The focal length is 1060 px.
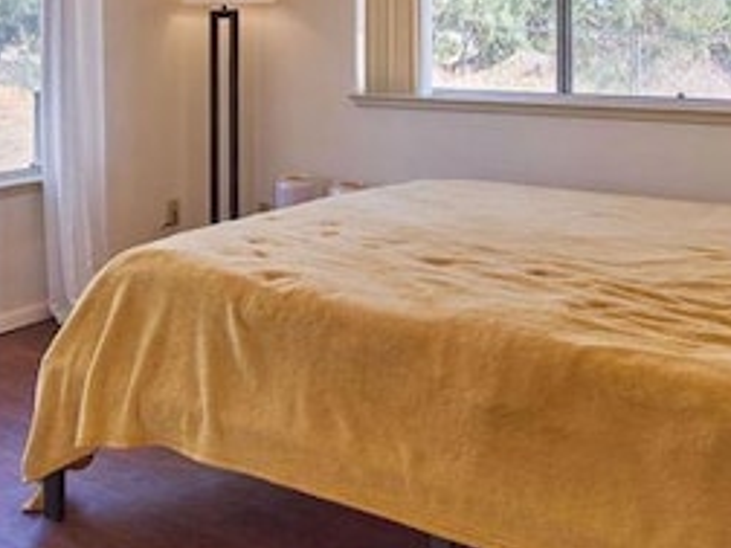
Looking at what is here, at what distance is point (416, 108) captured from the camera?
4.39 m

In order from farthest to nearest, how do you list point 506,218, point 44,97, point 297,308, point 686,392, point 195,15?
point 195,15, point 44,97, point 506,218, point 297,308, point 686,392

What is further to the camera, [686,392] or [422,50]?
[422,50]

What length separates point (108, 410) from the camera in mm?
2441

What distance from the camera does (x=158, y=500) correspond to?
273 cm

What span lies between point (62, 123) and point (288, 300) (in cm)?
208

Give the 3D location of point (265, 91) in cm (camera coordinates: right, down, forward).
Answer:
(-46, -83, 473)

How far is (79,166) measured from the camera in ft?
13.3

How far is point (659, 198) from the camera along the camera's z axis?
388 centimetres

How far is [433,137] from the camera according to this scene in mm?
4375

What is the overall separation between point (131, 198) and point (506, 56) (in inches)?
67.0

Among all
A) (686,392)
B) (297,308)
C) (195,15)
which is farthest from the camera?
(195,15)

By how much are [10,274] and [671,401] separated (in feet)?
9.62

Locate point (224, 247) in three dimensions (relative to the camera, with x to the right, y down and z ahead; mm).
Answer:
(-346, -65, 2573)

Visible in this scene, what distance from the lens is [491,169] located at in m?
4.28

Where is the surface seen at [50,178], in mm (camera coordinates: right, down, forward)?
(-1231, -372, 4026)

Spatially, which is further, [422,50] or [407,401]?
[422,50]

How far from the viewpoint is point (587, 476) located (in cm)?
190

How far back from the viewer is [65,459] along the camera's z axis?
250 cm

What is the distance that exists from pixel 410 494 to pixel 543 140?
2.37 m

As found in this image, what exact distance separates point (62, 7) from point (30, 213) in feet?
2.72

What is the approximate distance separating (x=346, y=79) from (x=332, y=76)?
0.24ft

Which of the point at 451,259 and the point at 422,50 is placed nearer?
the point at 451,259
